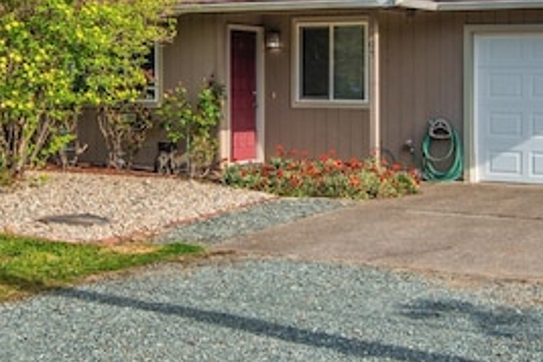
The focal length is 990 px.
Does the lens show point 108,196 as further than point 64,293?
Yes

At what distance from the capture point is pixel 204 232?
1000 centimetres

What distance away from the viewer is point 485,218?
418 inches

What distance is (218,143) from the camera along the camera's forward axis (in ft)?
45.9

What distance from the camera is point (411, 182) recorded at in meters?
12.7

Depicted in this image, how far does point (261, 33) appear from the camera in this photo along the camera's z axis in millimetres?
14708

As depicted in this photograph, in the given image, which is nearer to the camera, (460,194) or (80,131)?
(460,194)

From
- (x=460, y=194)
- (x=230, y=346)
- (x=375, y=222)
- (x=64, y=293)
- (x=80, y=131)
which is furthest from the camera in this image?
(x=80, y=131)

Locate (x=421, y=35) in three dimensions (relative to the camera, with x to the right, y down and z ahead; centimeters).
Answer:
(212, -205, 1383)

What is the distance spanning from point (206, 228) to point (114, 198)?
219cm

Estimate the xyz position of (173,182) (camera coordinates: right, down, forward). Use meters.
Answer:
(-1.31, 0.01, 13.31)

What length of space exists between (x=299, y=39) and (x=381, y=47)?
3.92ft

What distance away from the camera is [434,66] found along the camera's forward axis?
13.7 metres

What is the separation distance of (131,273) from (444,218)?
401 cm

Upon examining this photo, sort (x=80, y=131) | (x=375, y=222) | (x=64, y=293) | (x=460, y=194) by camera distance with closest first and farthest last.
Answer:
1. (x=64, y=293)
2. (x=375, y=222)
3. (x=460, y=194)
4. (x=80, y=131)

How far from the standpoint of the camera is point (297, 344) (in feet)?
19.1

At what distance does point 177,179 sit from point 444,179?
367 cm

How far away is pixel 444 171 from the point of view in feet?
45.2

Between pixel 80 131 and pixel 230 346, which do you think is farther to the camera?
pixel 80 131

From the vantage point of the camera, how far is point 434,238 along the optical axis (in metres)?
9.46

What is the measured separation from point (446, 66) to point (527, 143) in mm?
1514

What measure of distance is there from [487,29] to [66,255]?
23.5ft

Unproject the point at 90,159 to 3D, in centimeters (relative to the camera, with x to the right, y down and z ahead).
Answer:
(-281, -34, 1529)
